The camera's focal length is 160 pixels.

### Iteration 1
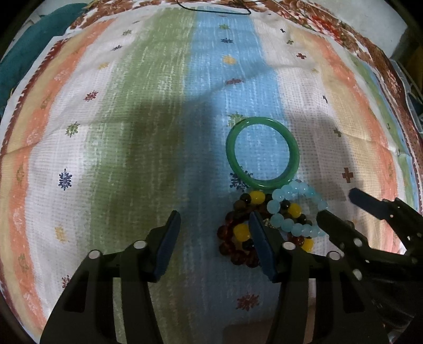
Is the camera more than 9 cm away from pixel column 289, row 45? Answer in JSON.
{"result": true}
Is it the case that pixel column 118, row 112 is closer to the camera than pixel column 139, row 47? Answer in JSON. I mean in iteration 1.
{"result": true}

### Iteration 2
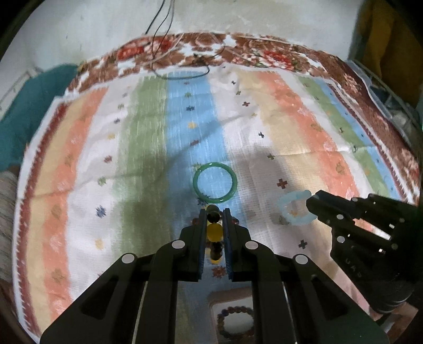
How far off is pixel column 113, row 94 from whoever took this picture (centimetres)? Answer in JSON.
{"result_cm": 39.6}
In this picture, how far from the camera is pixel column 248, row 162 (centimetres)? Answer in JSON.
{"result_cm": 29.8}
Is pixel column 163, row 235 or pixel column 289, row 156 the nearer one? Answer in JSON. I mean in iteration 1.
{"result": "pixel column 163, row 235"}
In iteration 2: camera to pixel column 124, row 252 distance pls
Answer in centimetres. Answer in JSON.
{"result_cm": 20.1}
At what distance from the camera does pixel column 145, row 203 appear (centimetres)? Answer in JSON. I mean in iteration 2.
{"result_cm": 24.9}
